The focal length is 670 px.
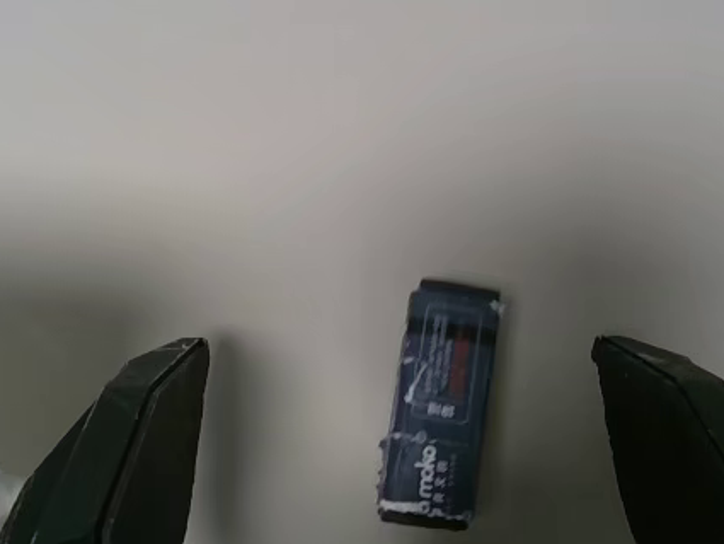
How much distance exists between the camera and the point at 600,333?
0.129 meters

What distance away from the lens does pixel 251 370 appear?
0.421 feet

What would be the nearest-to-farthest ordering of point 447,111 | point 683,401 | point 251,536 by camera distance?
point 683,401
point 251,536
point 447,111

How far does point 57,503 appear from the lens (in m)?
0.076

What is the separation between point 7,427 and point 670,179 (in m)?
0.139

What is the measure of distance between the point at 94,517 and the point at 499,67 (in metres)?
0.114

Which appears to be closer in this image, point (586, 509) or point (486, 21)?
point (586, 509)

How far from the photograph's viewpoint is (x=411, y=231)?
13.3 cm

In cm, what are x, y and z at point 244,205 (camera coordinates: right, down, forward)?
(-2.4, -1.3, 13.7)

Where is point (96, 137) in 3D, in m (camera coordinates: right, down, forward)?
(-0.055, -0.028, 0.140)

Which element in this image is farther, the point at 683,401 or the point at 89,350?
the point at 89,350

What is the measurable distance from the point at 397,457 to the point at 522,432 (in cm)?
2.7

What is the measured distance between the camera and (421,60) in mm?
143

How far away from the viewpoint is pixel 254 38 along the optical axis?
145mm

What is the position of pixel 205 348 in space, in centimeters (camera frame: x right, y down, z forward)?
(-2.8, 1.4, 11.9)

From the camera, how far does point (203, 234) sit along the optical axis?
0.447 ft

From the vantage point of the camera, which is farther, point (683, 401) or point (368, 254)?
point (368, 254)

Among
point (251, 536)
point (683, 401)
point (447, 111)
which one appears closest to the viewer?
point (683, 401)

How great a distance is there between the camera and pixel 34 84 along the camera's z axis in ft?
0.467

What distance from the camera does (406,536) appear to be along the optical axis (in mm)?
119

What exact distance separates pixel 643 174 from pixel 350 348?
6.8 cm

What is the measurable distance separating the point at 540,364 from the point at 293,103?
0.072 m

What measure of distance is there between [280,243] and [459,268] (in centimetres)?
3.6
